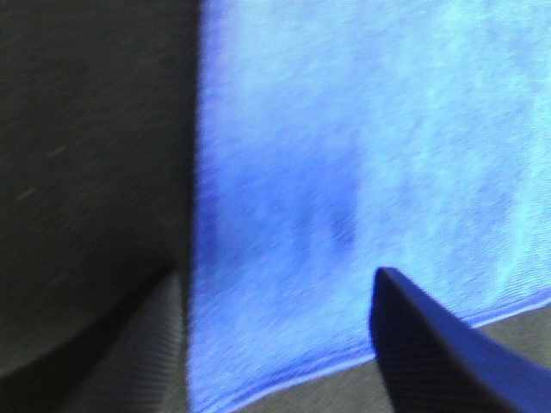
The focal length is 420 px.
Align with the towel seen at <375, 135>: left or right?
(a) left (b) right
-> b
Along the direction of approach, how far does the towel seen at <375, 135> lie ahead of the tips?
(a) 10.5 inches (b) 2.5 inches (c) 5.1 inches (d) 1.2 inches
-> d
